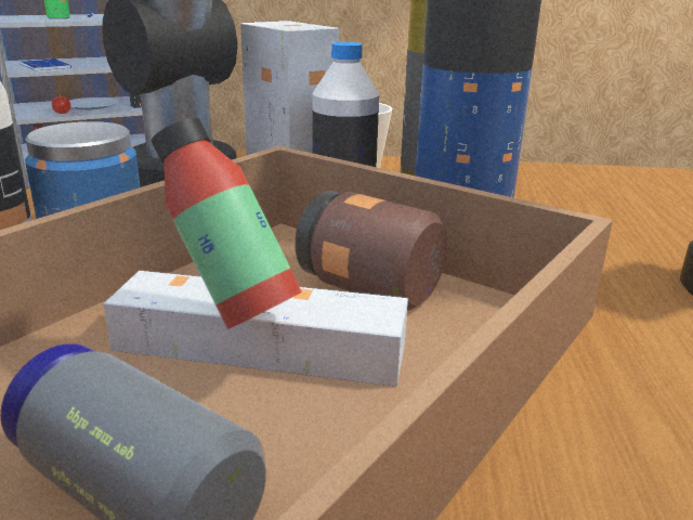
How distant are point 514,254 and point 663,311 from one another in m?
0.117

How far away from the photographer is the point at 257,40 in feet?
2.264

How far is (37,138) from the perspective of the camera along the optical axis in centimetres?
51.7

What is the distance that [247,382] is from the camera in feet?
1.252

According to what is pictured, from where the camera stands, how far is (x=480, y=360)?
28.7cm

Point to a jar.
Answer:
(371,246)

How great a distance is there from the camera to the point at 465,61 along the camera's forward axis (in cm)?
49.2

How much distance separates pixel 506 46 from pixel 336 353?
27.1cm

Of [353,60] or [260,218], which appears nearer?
[260,218]

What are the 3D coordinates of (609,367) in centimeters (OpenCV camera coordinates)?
(16.6, 6.8, 41.1)

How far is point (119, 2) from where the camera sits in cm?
62.2

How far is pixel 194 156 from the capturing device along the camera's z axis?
1.132 ft

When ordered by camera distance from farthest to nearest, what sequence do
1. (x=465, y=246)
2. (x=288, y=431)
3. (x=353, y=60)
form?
(x=353, y=60), (x=465, y=246), (x=288, y=431)

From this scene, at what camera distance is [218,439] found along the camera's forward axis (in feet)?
0.816

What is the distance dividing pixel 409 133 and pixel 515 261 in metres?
0.209

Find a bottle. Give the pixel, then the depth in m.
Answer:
(345, 109), 0.623 m

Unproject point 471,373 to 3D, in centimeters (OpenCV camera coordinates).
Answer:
(5.5, 4.9, 28.2)

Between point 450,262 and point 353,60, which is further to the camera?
point 353,60

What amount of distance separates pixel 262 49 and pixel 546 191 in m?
0.349
